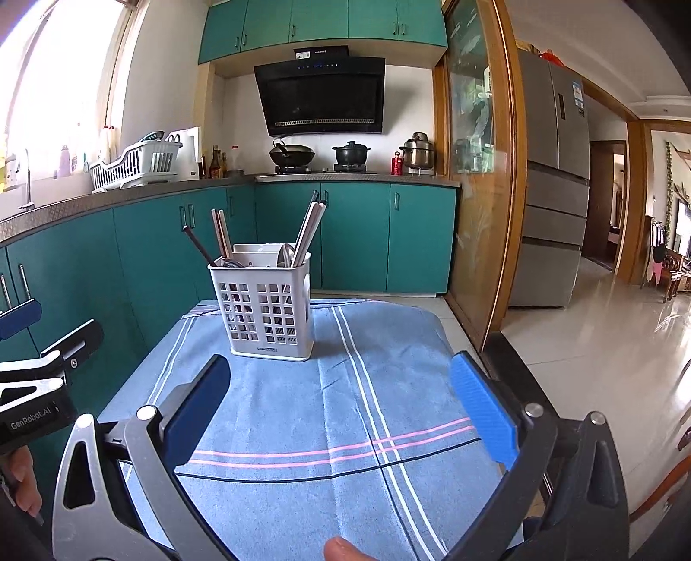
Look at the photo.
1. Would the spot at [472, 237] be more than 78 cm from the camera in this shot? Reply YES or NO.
YES
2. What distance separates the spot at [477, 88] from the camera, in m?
about 1.072 m
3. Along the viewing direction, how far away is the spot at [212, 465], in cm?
about 21.4 cm
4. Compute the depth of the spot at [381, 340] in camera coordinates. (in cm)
about 45.0 cm
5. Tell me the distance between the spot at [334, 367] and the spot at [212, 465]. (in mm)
about 233 mm
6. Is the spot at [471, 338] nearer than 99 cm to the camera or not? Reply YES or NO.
NO
